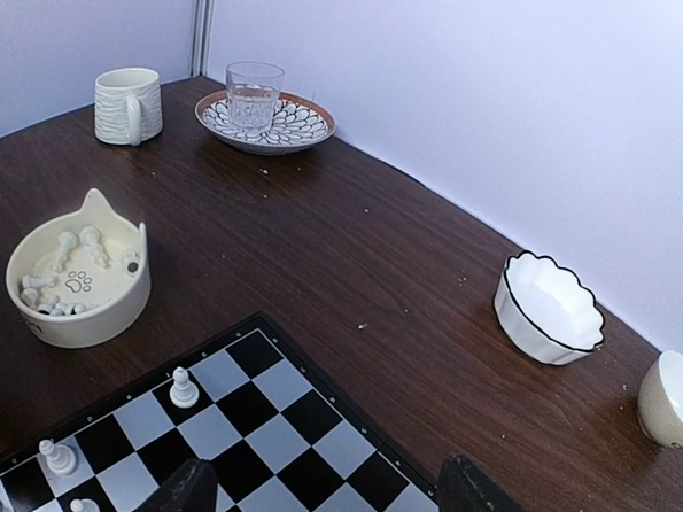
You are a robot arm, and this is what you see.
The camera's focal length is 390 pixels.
please estimate depth for the board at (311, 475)
Answer:
0.22 meters.
Could you work out how far sideways the hand must move to line up with the plain white bowl at (549, 315)?
Answer:
Right: 0.26 meters.
